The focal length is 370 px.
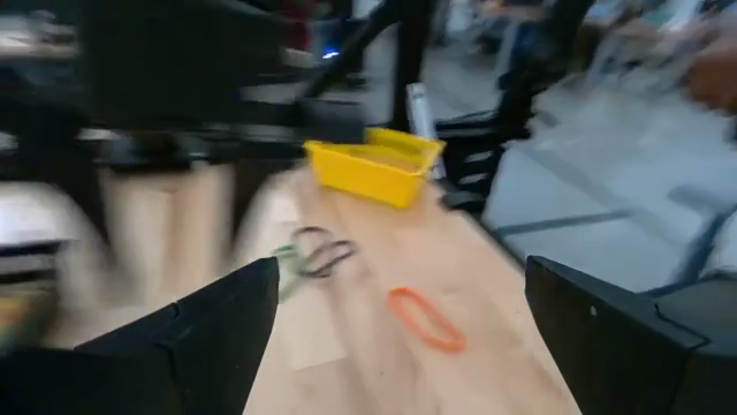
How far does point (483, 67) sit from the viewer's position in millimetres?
4359

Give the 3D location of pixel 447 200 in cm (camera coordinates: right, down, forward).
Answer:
(9.7, -1.4, 48.0)

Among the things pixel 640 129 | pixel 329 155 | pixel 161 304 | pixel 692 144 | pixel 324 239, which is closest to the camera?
pixel 161 304

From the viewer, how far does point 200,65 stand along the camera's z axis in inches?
4.05

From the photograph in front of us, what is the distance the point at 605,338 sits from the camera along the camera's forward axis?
0.075 metres

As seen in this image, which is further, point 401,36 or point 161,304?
point 401,36

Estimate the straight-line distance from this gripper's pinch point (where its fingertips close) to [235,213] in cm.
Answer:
10.3

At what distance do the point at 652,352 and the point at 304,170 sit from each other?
0.499 meters

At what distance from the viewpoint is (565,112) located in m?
3.729

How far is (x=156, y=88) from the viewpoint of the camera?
0.103m

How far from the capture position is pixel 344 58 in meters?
0.530

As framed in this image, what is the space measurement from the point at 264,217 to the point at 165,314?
0.369 m

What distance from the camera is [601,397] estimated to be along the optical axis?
0.255 ft

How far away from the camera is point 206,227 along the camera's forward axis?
40.4cm

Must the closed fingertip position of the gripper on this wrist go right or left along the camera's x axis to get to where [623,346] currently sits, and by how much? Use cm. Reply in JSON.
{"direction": "right", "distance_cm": 3.8}

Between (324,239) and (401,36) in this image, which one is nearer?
(324,239)

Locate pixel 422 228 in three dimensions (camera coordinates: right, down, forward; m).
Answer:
(0.059, 0.021, 0.434)

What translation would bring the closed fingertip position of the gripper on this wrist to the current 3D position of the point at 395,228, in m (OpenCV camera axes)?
(0.018, 0.002, 0.320)

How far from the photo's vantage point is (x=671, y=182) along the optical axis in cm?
255.6

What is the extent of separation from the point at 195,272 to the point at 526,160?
2.688 meters

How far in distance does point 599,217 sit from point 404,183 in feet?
6.720

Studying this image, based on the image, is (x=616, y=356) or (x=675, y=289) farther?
(x=675, y=289)

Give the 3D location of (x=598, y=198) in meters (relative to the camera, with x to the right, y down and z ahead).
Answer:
(1.383, -0.072, 2.259)

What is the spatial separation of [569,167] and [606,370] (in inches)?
114.61

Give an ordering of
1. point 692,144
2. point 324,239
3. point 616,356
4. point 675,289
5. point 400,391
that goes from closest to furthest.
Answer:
point 616,356 → point 400,391 → point 324,239 → point 675,289 → point 692,144

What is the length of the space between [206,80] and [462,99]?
10.923 feet

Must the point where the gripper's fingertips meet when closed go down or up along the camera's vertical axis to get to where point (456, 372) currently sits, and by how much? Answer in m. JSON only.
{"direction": "down", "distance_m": 0.102}
